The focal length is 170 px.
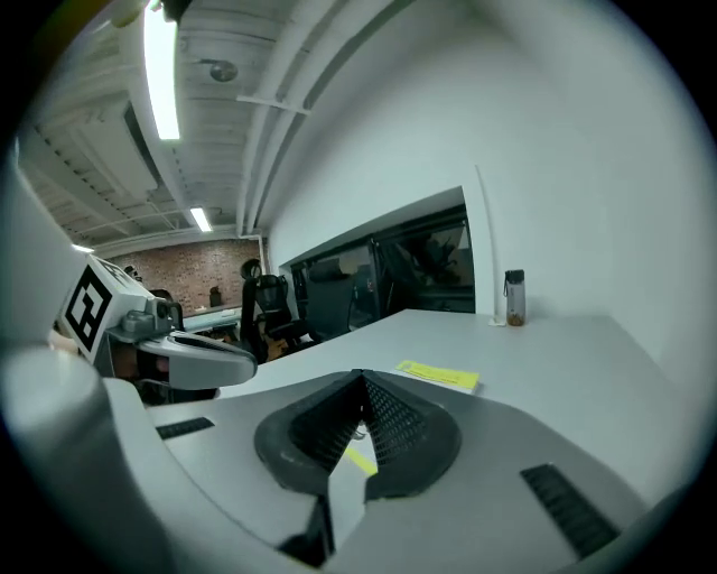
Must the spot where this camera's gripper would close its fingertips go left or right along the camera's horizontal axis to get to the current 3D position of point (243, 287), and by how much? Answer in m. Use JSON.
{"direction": "left", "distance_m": 0.774}

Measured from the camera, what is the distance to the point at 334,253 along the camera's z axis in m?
2.178

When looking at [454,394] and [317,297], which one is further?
[317,297]

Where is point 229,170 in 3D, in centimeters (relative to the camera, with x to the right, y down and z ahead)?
(-205.4, -181.6, 188.0)

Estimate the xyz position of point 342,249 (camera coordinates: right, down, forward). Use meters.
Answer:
(-0.245, -0.480, 2.026)

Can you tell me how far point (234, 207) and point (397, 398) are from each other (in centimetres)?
442.4

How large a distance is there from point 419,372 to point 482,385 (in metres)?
0.138

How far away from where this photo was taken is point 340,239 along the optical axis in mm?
1634

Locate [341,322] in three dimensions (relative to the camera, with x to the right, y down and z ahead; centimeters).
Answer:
(-16.5, 26.4, 129.5)

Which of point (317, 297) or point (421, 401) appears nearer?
point (421, 401)

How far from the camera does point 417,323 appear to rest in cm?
72.6

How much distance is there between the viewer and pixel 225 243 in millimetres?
3396

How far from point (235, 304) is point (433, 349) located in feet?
14.874

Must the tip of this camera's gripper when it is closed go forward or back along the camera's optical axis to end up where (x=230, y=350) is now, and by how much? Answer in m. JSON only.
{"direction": "forward", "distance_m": 0.031}

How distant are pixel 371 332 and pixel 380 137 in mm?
1249

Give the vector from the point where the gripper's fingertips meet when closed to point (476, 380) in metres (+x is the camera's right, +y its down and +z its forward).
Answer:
(0.230, 0.126, 0.161)

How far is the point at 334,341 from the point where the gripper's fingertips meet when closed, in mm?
573

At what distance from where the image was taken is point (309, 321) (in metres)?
1.510

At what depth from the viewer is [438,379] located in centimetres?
31.2

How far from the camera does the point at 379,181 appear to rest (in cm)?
101.1

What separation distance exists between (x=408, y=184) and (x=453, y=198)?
266mm

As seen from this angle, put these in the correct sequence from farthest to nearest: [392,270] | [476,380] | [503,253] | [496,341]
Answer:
[392,270] > [503,253] > [496,341] > [476,380]

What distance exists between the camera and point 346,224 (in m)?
1.342

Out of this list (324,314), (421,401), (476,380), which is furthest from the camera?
(324,314)

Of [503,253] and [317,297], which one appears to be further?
[317,297]

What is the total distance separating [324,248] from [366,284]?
732 mm

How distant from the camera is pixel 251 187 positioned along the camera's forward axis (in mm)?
1937
